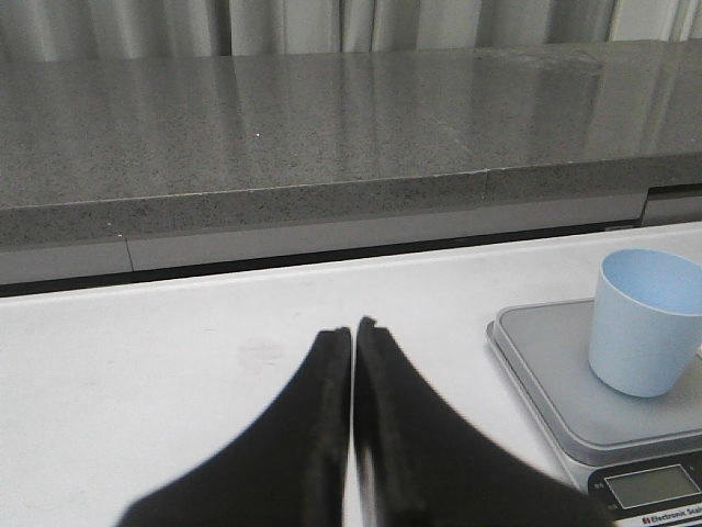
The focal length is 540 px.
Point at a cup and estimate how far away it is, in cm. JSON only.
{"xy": [647, 315], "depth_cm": 33.1}
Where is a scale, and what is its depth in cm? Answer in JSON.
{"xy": [630, 450], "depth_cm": 34.8}
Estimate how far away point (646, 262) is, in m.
0.378
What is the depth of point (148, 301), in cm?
52.8
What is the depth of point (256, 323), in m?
0.500
